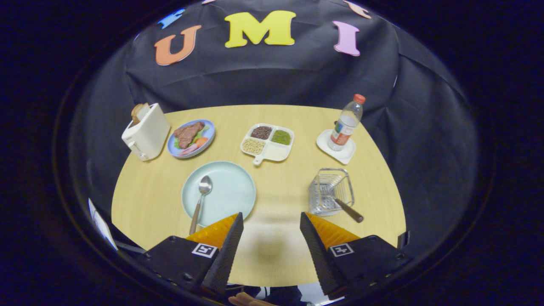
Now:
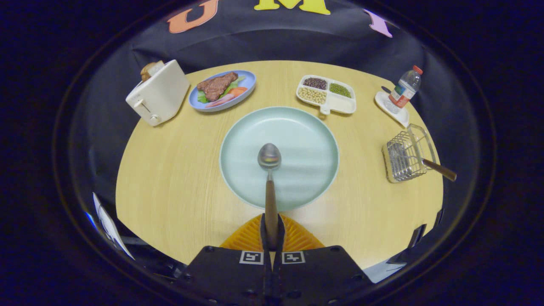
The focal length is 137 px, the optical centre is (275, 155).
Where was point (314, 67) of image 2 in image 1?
[270, 111]
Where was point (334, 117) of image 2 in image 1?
[268, 164]
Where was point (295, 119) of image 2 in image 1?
[233, 169]
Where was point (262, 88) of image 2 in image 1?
[220, 136]
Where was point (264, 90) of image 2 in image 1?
[222, 139]
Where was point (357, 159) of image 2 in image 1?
[278, 199]
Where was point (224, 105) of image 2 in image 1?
[190, 154]
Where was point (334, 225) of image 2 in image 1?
[252, 245]
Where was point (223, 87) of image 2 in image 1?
[191, 137]
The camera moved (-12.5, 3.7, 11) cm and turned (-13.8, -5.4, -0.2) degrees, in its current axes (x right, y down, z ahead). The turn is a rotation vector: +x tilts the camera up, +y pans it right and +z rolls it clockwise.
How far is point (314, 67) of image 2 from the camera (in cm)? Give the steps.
In image 1: (270, 111)
Lens distortion: too large to triangulate
Estimated depth: about 40.9 cm
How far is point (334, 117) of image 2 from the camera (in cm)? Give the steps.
In image 1: (268, 164)
Lens distortion: too large to triangulate
Estimated depth: about 29.2 cm
